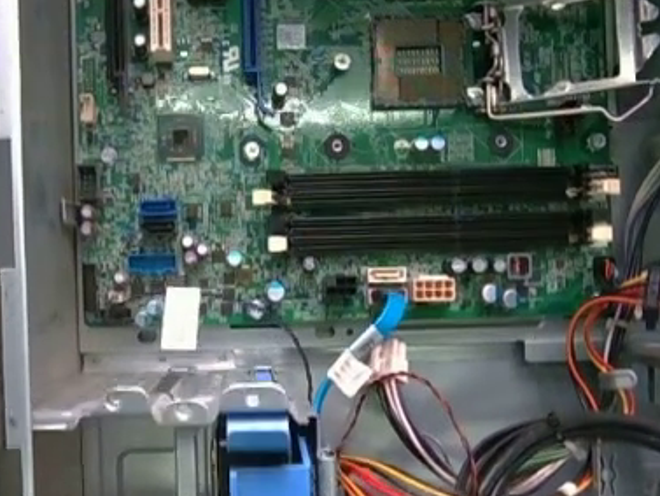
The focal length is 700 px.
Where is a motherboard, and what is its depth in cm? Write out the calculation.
Position in the image: (305, 139)
Edges: (77, 101), (604, 98)
Span in the image = √((604 - 77)² + (101 - 98)²) = 527 px
Actual span ≈ 23.3 cm
Distance from the camera = focal length × actual span / span in the image = 700 × 23.3 / 527 = 30.9 cm
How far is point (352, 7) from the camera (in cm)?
31.4
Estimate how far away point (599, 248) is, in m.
0.31
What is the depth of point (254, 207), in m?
0.32
